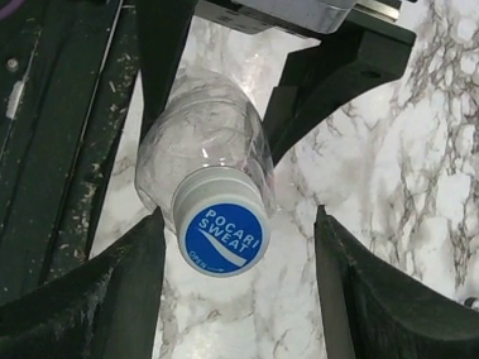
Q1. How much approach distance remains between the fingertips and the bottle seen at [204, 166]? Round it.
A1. I'd say 0.03 metres.

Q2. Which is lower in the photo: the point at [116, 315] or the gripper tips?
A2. The point at [116, 315] is lower in the photo.

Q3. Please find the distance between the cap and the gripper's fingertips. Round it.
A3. My estimate: 0.01 metres.

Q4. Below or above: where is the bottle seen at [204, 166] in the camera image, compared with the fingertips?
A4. The bottle seen at [204, 166] appears above the fingertips in the camera image.

